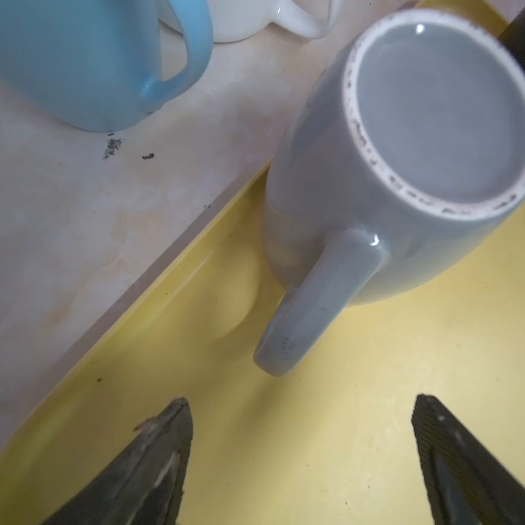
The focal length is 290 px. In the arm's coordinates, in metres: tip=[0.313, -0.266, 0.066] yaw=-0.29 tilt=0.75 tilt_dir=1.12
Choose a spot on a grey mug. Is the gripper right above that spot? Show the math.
Grey mug: pixel (399, 159)
Where the gripper would land: (285, 390)
Offset right in the image: about 0.016 m
Offset up in the image: about 0.060 m
Image right, in the arm's axes = (cos(yaw), sin(yaw)) = (cos(-0.29), sin(-0.29)) = (0.958, -0.286)
Image up, in the arm's axes = (-sin(yaw), cos(yaw)) = (0.286, 0.958)
Move = offset right * image right + offset up * image up = 0.016 * (0.958, -0.286) + 0.060 * (0.286, 0.958) = (0.032, 0.053) m
Target = tip + move = (0.313, -0.266) + (0.032, 0.053) = (0.345, -0.213) m
Length of the move = sqrt(0.032^2 + 0.053^2) = 0.062 m
Lined up (within 0.02 m)? 0.062 >= 0.02, so no
